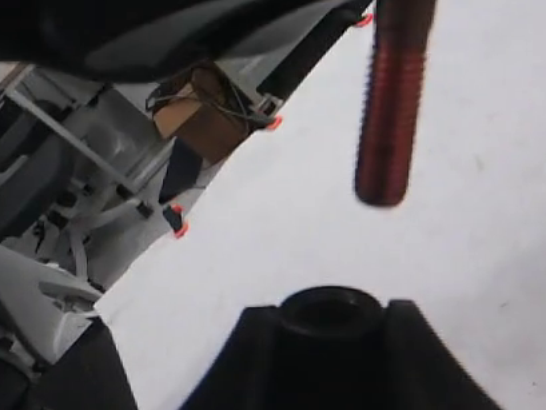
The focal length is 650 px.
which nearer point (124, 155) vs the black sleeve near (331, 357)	black sleeve near (331, 357)
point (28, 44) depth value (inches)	5.8
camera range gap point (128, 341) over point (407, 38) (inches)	19.8
